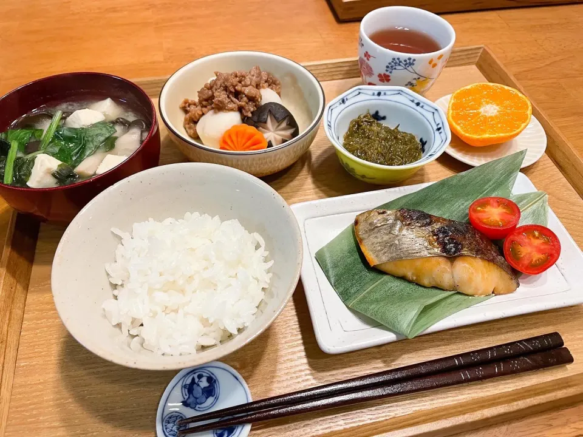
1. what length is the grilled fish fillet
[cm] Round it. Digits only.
10
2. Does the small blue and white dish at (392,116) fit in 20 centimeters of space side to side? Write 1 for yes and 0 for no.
1
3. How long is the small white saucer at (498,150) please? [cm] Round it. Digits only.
7
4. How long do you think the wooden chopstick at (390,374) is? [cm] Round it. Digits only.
20
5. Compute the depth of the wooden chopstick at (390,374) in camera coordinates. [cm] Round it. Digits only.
26
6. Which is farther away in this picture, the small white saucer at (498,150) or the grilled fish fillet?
small white saucer
